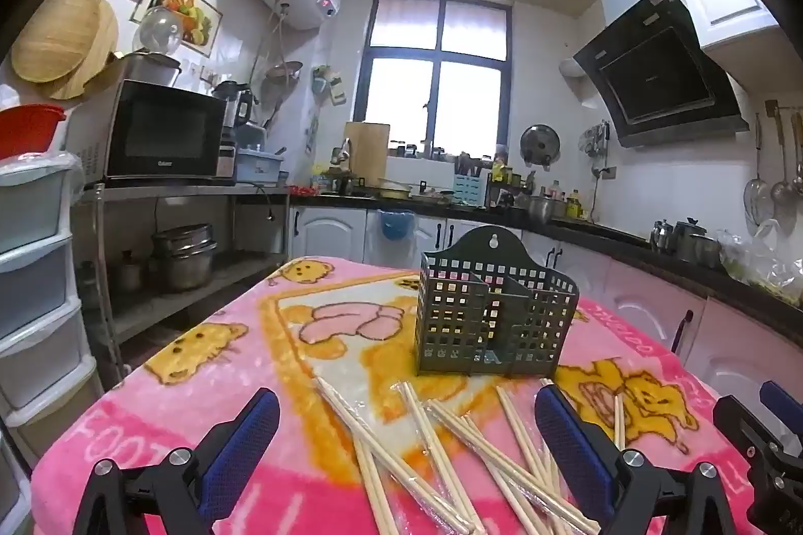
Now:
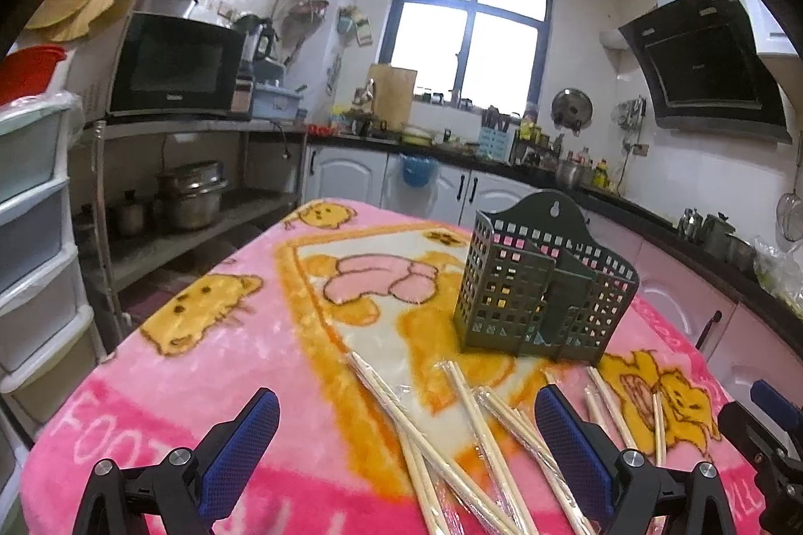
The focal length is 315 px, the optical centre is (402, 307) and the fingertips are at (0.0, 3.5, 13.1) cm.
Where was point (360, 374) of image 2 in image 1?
[324, 395]
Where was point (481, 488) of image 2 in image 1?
[425, 480]
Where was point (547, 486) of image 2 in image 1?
[491, 479]
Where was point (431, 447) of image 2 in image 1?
[381, 447]
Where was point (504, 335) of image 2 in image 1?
[454, 357]
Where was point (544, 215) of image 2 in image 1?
[484, 248]
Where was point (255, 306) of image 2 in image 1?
[241, 347]
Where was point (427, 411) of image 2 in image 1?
[380, 421]
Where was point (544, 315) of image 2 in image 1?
[490, 336]
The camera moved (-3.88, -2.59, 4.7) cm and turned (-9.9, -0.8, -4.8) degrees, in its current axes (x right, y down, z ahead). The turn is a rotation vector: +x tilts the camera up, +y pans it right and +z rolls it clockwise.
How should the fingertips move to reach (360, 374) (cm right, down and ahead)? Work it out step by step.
Same point in image 1: (324, 395)
Lens distortion: too large to triangulate
Depth by eye ≈ 23.7 cm
Right of the camera = (x − centre x) × depth ÷ focal length = (360 − 402) × 23.7 ÷ 315 = -3.2 cm
Down from the camera = (y − centre y) × depth ÷ focal length = (374 − 307) × 23.7 ÷ 315 = 5.0 cm
Offset = (right, down, depth) − fingertips = (-3.2, 5.0, 23.7) − (0.0, 3.5, 13.1) = (-3.2, 1.5, 10.6) cm
Is that point where the fingertips would close? no
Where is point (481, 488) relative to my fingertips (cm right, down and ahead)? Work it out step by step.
Same point in image 1: (425, 480)
Lens distortion: too large to triangulate
Depth by eye ≈ 16.6 cm
Right of the camera ≈ 4.9 cm
Down from the camera ≈ 11.1 cm
Offset = (right, down, depth) − fingertips = (4.9, 11.1, 16.6) − (0.0, 3.5, 13.1) = (4.9, 7.6, 3.5) cm
Is that point where the fingertips would close? no
